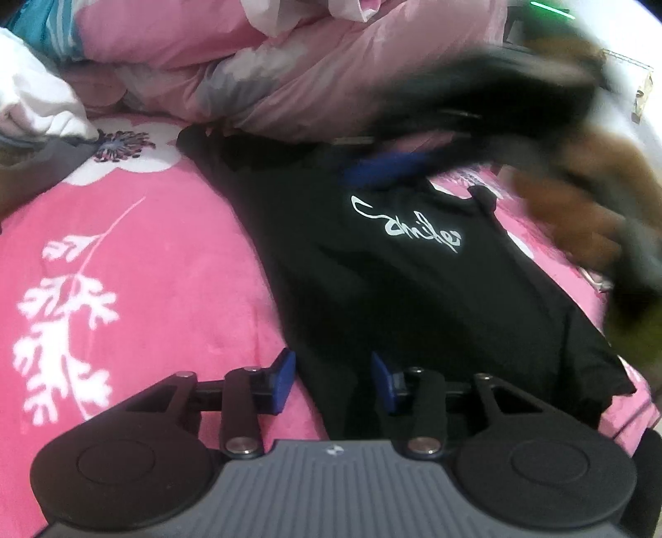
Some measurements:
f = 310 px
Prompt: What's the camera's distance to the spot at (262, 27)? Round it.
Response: 27 centimetres.

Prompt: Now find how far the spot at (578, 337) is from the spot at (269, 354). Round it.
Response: 37 centimetres.

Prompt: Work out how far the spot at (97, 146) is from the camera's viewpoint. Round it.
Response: 29 centimetres.

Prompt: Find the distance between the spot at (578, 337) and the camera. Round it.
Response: 29 centimetres.

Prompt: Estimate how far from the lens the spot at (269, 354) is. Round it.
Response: 17 centimetres.

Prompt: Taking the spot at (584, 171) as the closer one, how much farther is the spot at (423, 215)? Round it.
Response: 30 centimetres.

